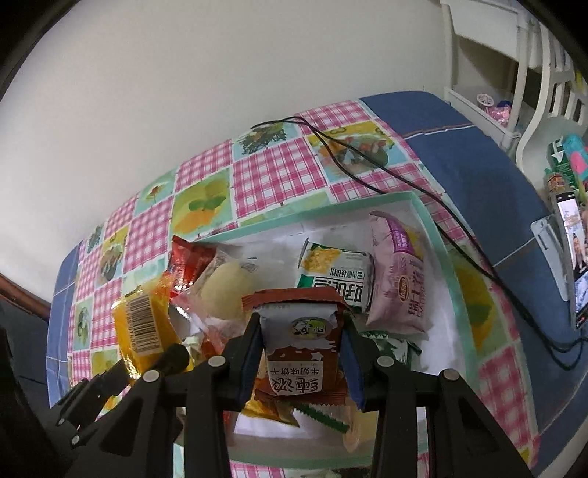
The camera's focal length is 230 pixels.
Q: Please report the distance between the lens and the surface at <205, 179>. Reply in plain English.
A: That's 340 millimeters.
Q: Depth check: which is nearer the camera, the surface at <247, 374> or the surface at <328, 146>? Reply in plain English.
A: Closer: the surface at <247, 374>
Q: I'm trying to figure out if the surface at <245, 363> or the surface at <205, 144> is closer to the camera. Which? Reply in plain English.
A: It looks like the surface at <245, 363> is nearer.
